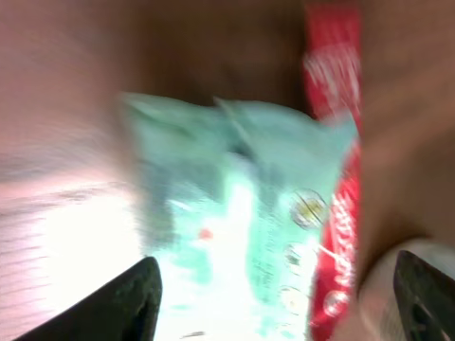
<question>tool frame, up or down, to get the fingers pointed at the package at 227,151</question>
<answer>Up.</answer>
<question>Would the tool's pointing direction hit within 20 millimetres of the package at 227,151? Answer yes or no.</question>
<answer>No.</answer>
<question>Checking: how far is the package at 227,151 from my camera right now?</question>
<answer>Approx. 123 millimetres.</answer>
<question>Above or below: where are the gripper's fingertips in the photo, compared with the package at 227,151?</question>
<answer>Below.</answer>
